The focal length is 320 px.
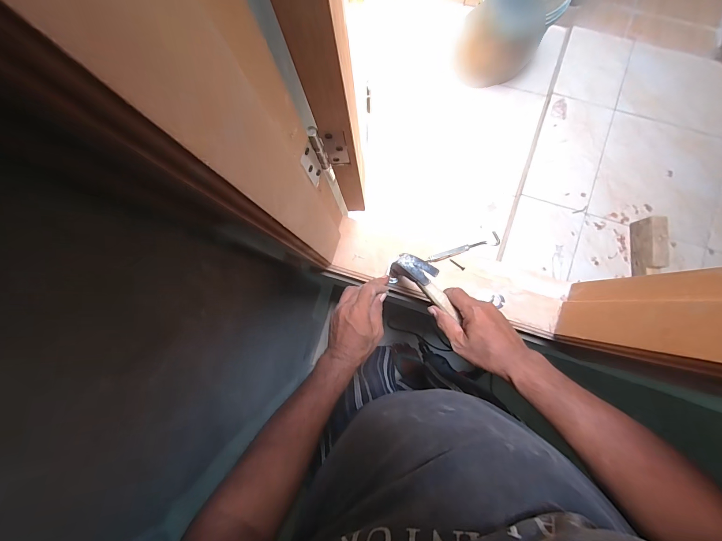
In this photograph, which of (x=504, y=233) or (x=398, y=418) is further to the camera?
(x=504, y=233)

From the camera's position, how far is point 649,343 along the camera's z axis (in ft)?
1.122

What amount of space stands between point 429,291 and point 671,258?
1317 mm

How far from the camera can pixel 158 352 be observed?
0.347m

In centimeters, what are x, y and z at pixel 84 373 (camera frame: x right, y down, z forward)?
(-23.4, 8.7, 26.5)

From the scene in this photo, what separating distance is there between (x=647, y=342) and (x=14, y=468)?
575 millimetres

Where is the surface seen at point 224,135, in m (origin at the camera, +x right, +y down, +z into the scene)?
(-0.075, -0.074, 0.172)

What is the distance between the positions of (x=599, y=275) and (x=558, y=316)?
1.012 m

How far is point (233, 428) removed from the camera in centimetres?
61.4

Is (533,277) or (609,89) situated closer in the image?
(533,277)

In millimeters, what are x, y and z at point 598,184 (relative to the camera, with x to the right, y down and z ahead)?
(1012, -367, 1347)

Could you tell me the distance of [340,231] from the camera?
22.60 inches

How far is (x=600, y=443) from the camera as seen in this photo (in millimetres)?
339

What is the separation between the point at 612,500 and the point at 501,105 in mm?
1647

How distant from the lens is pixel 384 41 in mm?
1598

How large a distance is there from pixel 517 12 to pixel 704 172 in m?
1.039

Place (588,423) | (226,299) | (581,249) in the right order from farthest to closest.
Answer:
(581,249)
(226,299)
(588,423)

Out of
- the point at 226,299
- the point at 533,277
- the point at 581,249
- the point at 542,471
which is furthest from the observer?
the point at 581,249

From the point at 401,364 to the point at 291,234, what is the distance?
1.092 meters

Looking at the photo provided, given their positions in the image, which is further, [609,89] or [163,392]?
[609,89]

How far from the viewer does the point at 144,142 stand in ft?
0.439

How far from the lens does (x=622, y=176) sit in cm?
135.5

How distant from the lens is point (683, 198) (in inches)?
52.42
